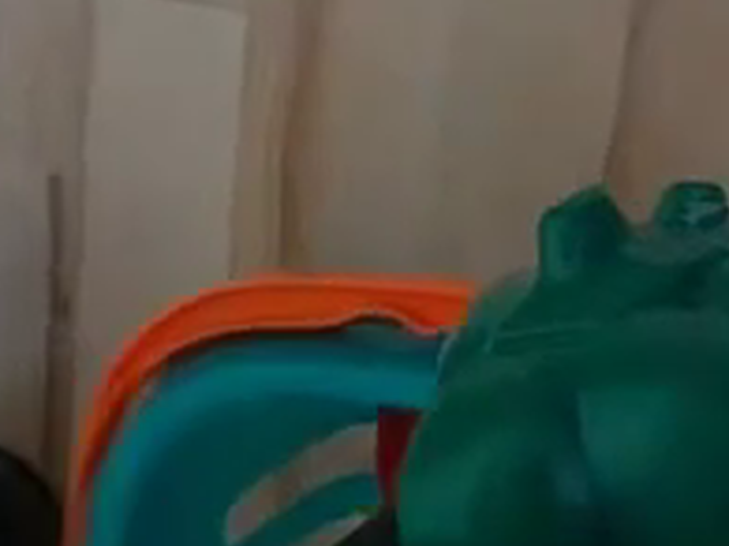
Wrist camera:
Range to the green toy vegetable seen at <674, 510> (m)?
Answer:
0.081 m.
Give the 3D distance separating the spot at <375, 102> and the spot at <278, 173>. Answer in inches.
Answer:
1.3 in.
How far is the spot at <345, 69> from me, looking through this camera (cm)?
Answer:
29.6 cm.
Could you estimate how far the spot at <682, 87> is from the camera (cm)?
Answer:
26.4 cm.
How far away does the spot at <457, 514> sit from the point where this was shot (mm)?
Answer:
87 mm.
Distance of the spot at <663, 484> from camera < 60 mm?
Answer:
No.
